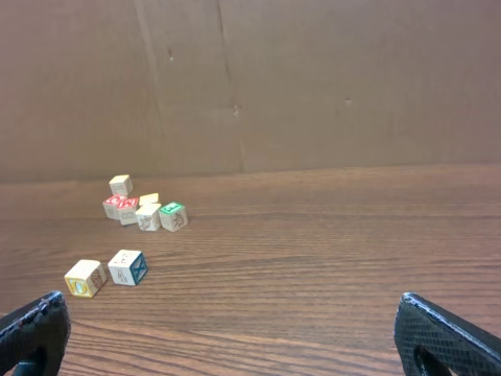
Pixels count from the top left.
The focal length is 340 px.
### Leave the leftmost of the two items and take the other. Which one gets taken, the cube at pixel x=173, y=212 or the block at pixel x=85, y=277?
The cube.

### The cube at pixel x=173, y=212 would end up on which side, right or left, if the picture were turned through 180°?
Right.

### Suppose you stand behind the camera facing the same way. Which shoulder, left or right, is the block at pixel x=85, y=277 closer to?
Left.

